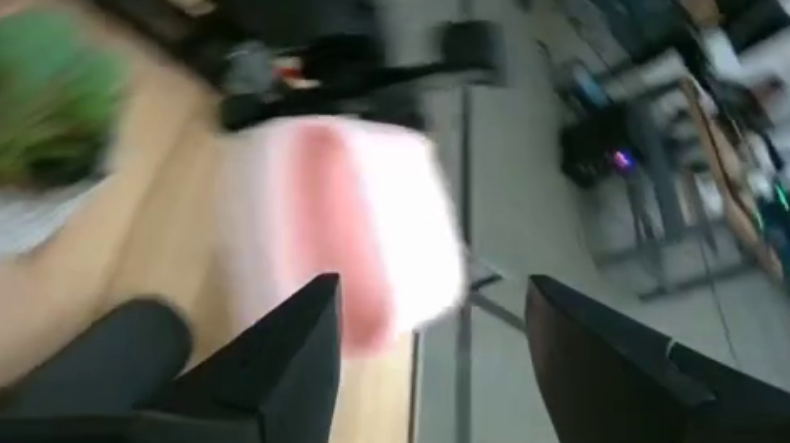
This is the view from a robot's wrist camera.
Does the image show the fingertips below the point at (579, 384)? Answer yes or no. no
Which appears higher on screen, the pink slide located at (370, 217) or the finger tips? the pink slide located at (370, 217)
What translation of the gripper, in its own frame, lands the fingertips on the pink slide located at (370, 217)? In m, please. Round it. 0.02 m left, 0.03 m down, 0.12 m forward
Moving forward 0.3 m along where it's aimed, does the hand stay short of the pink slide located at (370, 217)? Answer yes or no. no
